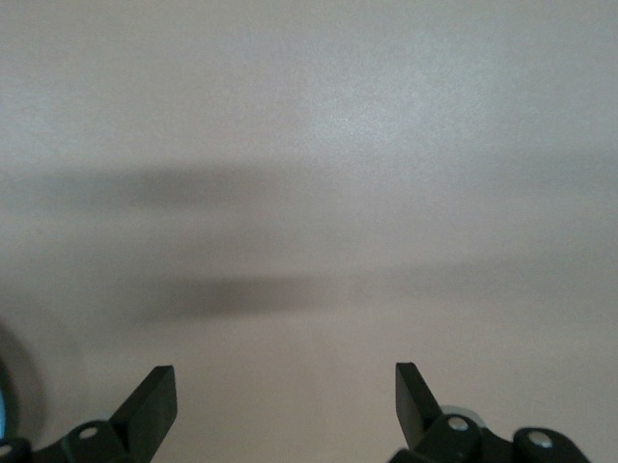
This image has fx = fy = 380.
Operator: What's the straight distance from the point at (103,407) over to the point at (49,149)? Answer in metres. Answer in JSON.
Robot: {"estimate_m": 0.225}
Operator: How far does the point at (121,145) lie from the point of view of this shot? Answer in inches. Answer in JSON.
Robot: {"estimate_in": 11.0}
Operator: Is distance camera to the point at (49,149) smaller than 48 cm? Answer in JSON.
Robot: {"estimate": true}
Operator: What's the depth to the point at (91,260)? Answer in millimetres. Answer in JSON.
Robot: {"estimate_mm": 299}
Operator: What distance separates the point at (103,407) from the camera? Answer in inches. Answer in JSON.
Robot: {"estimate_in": 13.0}
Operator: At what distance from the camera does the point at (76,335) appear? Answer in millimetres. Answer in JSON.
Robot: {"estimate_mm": 313}
